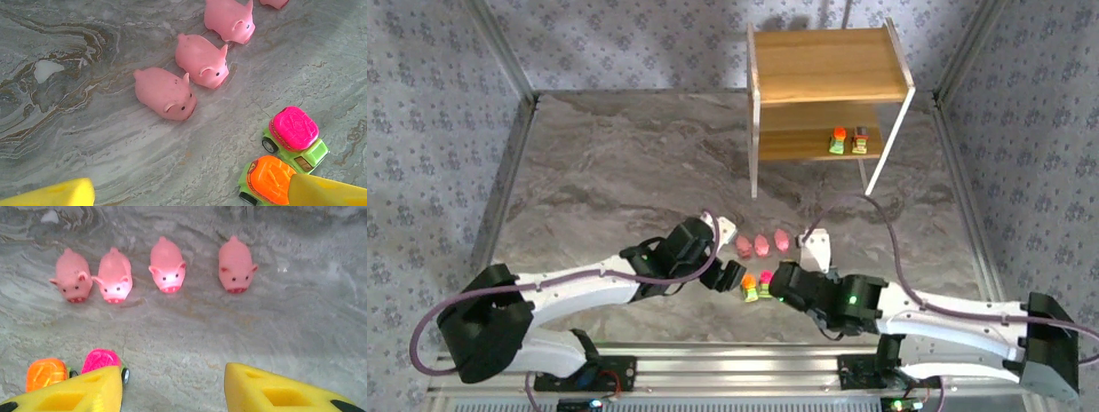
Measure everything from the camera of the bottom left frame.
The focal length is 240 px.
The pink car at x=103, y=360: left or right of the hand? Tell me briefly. For the pink car at x=103, y=360, it's left.
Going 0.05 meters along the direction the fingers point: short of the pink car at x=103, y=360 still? Yep.
